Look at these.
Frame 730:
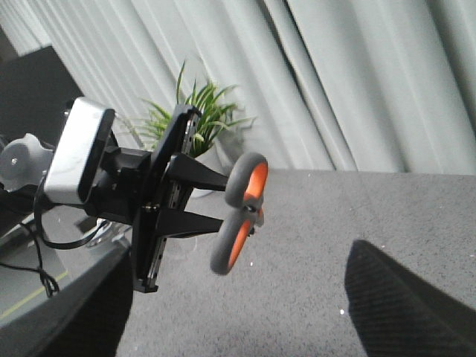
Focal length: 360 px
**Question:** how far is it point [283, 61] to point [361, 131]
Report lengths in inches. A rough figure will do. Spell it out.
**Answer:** ten inches

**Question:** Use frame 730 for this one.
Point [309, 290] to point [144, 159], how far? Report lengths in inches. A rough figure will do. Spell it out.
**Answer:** fifteen inches

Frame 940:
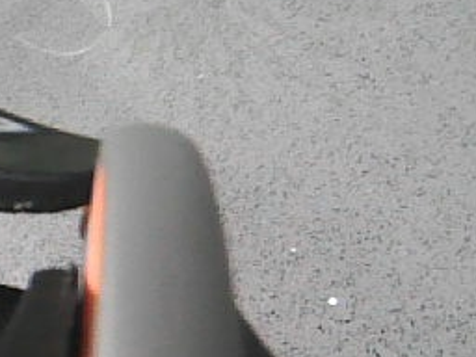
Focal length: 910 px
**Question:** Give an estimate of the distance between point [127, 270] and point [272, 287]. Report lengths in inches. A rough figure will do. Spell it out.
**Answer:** seventeen inches

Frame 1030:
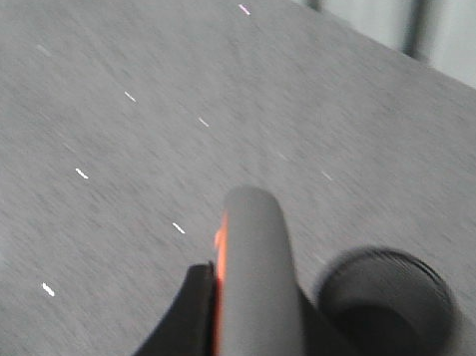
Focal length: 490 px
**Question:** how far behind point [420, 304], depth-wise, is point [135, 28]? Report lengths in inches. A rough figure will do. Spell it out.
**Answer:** thirteen inches

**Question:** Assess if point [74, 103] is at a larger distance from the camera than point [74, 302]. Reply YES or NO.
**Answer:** YES

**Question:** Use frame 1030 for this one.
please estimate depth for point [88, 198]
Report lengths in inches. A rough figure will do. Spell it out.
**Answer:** twenty inches

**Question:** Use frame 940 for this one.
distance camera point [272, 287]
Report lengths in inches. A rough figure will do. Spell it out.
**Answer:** twenty inches

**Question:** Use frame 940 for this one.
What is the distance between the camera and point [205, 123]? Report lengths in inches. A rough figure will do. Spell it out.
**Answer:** twenty-five inches

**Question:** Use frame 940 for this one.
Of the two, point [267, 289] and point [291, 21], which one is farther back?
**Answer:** point [291, 21]

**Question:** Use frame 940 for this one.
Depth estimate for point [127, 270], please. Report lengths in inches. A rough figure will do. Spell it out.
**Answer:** four inches

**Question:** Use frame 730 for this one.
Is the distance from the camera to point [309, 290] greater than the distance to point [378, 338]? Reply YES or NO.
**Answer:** YES

